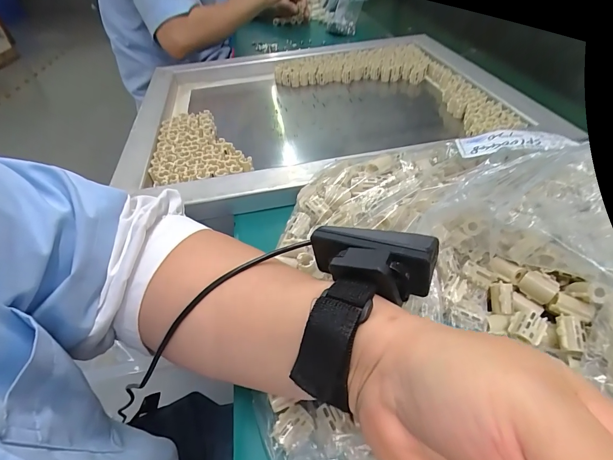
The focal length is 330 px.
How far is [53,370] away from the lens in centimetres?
18.1

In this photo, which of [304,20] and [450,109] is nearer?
[450,109]

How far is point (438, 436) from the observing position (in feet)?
0.37

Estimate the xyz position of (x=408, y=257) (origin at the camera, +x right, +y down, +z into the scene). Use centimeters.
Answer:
(5.3, 1.4, 17.3)

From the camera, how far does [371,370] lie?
143 mm

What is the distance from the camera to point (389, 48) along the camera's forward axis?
585 millimetres

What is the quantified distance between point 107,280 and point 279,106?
380 mm

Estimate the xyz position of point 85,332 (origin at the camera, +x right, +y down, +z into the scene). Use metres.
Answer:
(-0.140, 0.065, 0.210)

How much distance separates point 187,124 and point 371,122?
251 mm

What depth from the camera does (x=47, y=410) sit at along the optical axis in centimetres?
17.6

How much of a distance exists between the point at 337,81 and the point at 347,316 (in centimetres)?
49.4

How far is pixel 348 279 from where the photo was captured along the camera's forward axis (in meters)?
0.18

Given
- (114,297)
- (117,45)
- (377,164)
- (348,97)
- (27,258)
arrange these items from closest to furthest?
(27,258)
(114,297)
(377,164)
(348,97)
(117,45)

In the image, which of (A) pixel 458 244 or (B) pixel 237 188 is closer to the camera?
(A) pixel 458 244

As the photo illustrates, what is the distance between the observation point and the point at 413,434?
12.7 cm

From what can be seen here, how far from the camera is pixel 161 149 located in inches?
15.55

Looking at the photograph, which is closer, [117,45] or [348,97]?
[348,97]

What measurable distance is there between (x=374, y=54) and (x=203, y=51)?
0.35 m

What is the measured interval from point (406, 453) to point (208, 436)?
1.151ft

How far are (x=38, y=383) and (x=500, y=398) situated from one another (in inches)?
8.34

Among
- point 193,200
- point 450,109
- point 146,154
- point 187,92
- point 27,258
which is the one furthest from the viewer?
point 187,92

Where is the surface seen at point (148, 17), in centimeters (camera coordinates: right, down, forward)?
(-30.3, -40.8, 63.6)

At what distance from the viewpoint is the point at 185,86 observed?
2.019 ft
